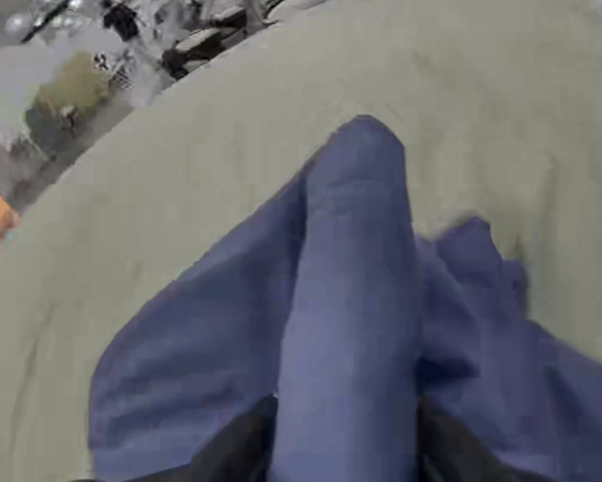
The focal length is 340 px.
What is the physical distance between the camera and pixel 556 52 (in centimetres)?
22.5

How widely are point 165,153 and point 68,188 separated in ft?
1.42

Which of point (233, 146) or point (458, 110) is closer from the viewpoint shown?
point (458, 110)

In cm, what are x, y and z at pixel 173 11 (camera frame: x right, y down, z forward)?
(-141.9, -235.8, 294.2)

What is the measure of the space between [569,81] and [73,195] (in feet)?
2.69

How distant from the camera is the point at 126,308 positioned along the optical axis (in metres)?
0.26

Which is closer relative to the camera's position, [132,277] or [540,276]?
[540,276]

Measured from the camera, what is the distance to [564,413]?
3.56 inches

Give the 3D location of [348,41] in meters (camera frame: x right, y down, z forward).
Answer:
(0.063, -0.297, 0.450)

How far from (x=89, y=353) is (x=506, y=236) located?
313 millimetres

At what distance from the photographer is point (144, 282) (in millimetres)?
269

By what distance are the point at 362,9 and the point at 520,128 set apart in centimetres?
53.9

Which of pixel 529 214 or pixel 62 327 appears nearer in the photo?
pixel 529 214

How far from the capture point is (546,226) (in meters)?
0.14

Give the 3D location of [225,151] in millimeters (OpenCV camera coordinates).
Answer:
(-84, -97, 362)

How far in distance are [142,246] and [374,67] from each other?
308 millimetres

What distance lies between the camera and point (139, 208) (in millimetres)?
376

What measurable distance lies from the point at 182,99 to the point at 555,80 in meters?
0.68

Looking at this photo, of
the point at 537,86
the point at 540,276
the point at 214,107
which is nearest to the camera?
the point at 540,276

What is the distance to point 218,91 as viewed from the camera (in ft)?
1.86

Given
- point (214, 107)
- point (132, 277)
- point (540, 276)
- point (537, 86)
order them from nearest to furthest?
point (540, 276) → point (537, 86) → point (132, 277) → point (214, 107)

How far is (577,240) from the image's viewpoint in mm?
130

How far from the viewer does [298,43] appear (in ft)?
1.84
